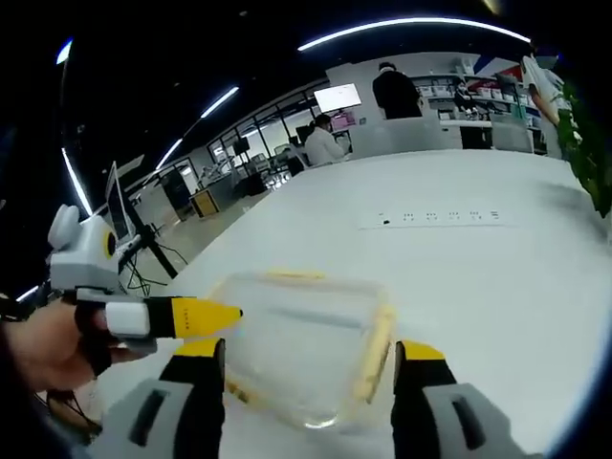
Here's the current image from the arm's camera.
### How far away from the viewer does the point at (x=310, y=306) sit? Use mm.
236mm

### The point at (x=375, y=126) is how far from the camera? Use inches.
29.9in

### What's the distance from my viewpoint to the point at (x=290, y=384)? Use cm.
15.5cm

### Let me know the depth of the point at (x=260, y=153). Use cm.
503.6cm

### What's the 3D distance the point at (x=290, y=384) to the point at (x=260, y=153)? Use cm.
570.2cm

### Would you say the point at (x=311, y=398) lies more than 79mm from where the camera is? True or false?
true

